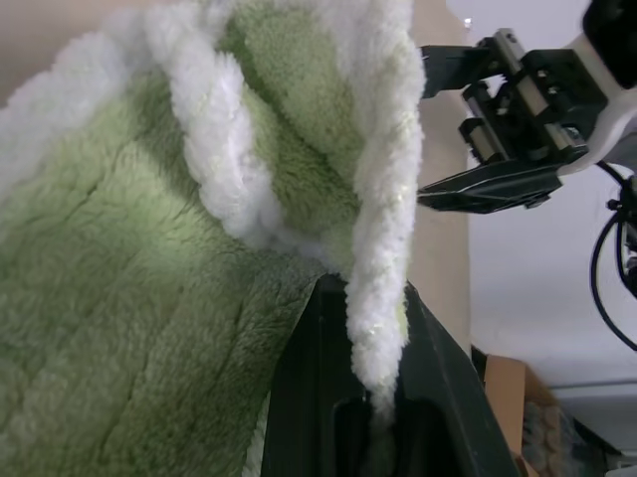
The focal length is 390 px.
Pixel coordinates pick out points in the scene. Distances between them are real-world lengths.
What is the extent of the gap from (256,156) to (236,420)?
0.051m

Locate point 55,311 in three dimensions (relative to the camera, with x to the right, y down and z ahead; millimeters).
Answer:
(-44, 12, 64)

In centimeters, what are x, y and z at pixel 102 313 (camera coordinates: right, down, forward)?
(-3.8, 1.3, 6.8)

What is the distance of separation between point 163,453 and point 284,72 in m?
0.071

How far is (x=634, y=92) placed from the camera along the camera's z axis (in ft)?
0.537

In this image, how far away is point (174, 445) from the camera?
0.068 m

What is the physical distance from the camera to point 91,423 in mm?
63

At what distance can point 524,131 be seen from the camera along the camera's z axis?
18.1cm

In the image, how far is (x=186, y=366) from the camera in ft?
0.231

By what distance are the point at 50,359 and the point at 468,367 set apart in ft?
0.224

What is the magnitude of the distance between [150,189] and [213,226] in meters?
0.014

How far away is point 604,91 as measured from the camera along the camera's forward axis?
0.169 metres

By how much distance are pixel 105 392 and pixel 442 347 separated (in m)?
0.057

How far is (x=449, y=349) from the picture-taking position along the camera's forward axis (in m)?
0.065

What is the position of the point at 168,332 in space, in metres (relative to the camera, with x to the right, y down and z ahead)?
(-0.028, 0.017, 0.072)

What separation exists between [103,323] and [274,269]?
0.113ft

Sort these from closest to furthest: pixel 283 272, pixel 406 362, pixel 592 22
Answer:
pixel 406 362 → pixel 283 272 → pixel 592 22

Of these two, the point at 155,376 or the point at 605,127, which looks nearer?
the point at 155,376

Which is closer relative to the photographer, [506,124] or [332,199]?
[332,199]

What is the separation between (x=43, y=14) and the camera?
0.137 meters

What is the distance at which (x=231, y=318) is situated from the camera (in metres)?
0.078

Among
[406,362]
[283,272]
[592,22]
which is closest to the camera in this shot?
[406,362]

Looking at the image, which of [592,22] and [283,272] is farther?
[592,22]
